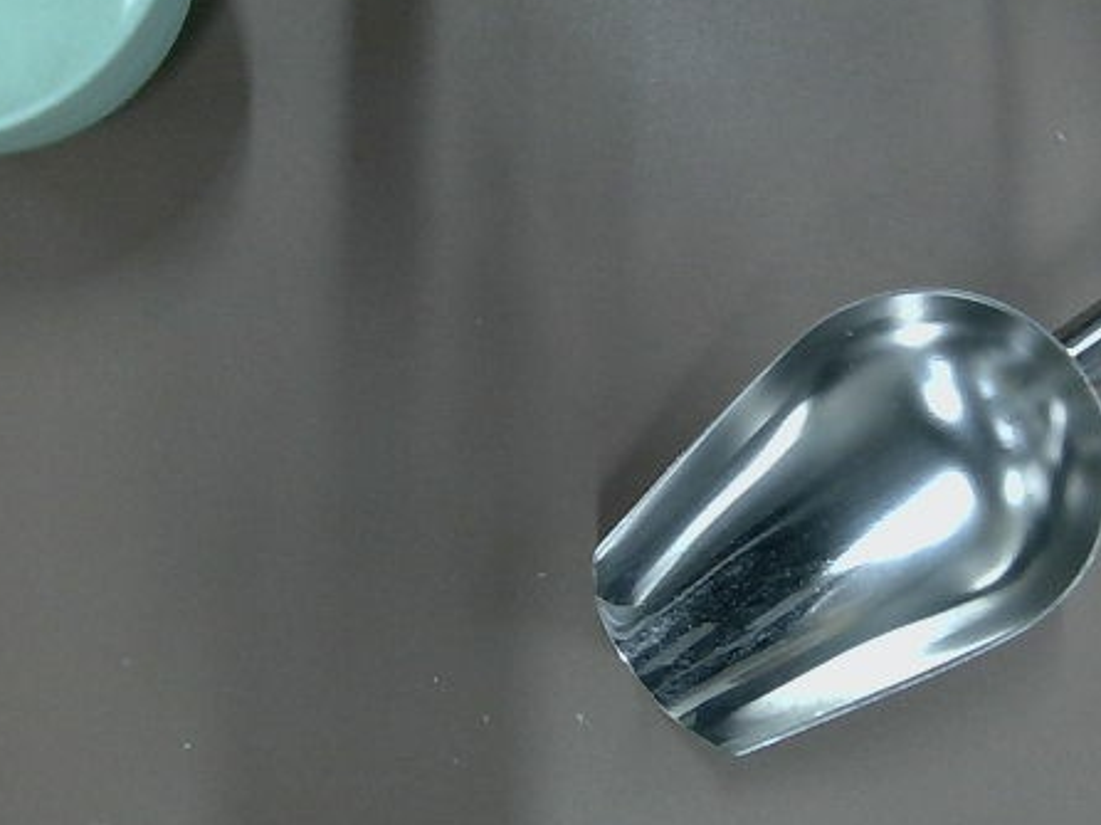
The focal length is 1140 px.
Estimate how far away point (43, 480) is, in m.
0.337
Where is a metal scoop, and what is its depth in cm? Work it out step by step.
Pixel: (894, 505)
Endpoints: (951, 293), (1085, 571)
Apparent size = sqrt((1085 - 951)^2 + (571 - 293)^2) = 309 px
Real size: about 8.0 cm
Distance = focal length * real size / apparent size = 1140 * 8.0 / 309 = 29.5 cm
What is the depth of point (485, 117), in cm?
34.3
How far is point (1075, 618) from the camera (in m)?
0.336
